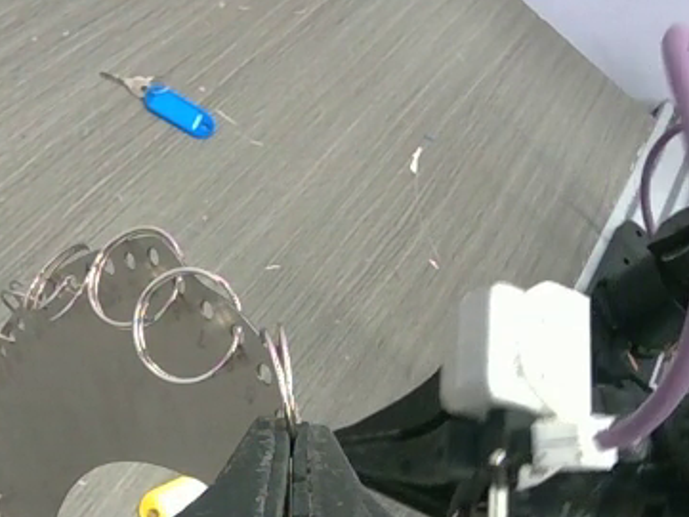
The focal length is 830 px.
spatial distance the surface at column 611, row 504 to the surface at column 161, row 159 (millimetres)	326
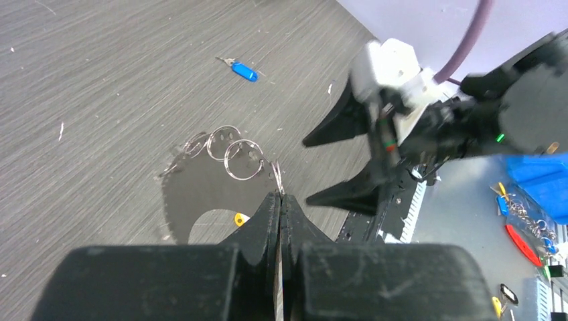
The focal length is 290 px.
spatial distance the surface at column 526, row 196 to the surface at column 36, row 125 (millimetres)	1024
